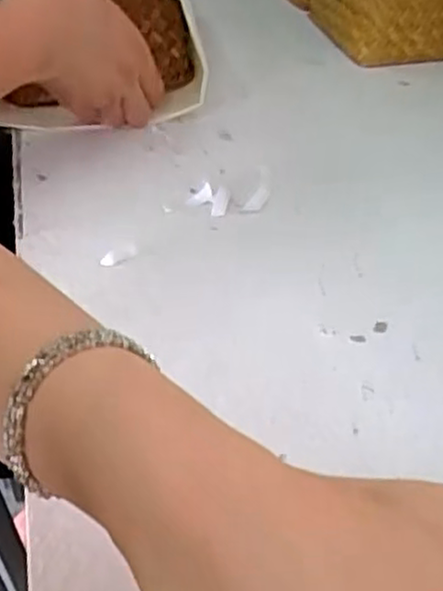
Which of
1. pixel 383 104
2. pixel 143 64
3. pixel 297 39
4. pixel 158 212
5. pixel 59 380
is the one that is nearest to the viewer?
pixel 59 380

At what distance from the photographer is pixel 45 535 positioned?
30.6 cm

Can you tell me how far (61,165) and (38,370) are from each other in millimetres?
418

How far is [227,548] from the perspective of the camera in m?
0.146

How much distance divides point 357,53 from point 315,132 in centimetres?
18.3

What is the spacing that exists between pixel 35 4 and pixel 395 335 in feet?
1.050

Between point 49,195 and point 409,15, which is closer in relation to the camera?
point 49,195

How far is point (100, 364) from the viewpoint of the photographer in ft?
0.633

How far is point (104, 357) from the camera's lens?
0.195 meters

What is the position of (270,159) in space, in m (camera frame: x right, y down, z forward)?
(0.039, -0.110, 0.580)

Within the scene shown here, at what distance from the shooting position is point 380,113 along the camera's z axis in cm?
63.1

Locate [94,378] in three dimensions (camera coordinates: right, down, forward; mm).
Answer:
(-34, 22, 189)

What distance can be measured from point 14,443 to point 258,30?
73.9 centimetres

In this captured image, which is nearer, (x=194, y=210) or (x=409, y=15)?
(x=194, y=210)

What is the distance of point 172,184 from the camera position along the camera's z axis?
0.541m

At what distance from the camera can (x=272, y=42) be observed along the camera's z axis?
807mm

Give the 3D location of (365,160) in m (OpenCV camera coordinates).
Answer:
(0.113, -0.106, 0.561)

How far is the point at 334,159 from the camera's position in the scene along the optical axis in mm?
567

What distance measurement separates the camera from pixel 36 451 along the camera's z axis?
0.188 m

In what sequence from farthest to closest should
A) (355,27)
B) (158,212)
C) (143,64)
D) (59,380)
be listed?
(355,27), (143,64), (158,212), (59,380)

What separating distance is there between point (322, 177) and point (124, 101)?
176 millimetres

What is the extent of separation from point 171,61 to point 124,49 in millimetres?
99

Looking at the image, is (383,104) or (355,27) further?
(355,27)
